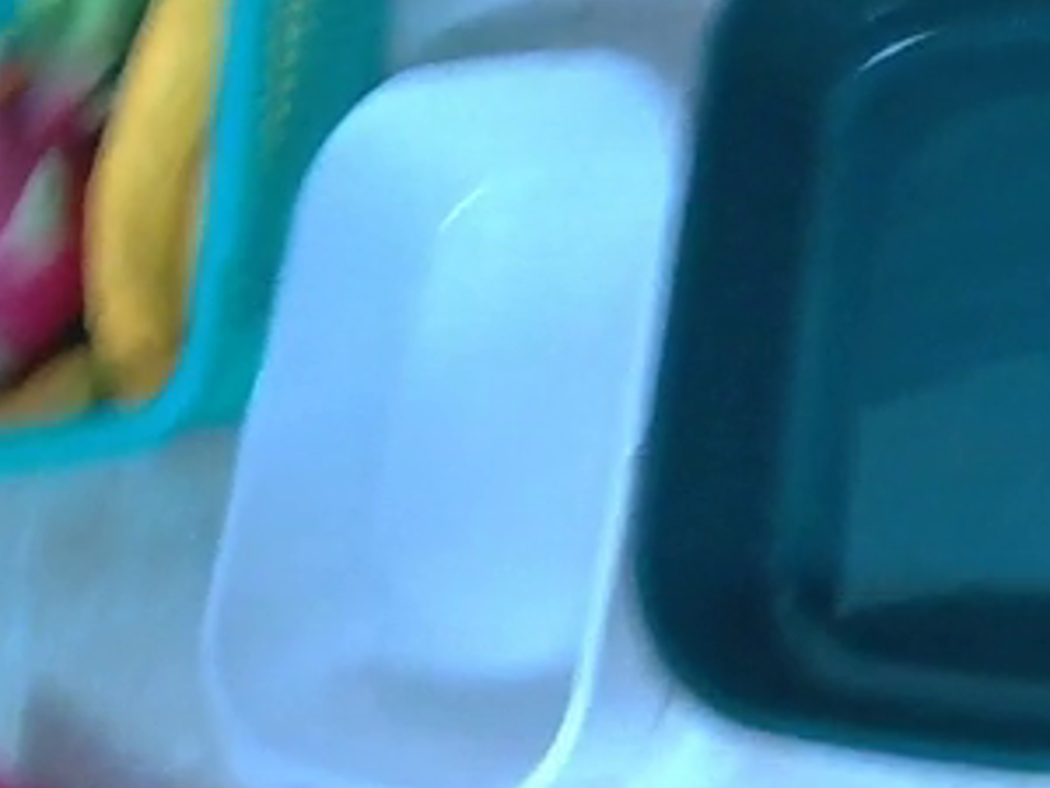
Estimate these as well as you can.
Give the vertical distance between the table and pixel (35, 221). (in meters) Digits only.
0.07
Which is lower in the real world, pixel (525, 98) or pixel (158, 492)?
pixel (158, 492)
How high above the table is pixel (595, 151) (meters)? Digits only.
0.02
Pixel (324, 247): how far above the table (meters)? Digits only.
0.06
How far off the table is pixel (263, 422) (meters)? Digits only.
0.06
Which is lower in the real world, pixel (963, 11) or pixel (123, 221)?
pixel (963, 11)
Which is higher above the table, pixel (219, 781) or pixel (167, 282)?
pixel (167, 282)
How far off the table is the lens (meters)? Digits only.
0.39
